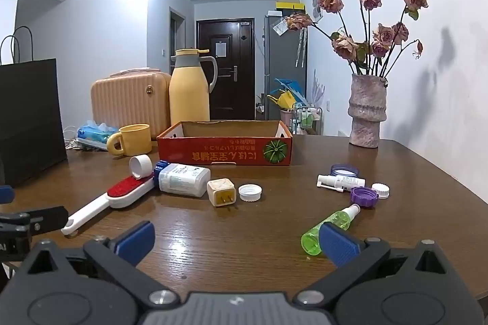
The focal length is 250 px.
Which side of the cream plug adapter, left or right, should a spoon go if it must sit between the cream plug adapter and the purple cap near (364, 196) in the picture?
Right
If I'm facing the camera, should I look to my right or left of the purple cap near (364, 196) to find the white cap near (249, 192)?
Right
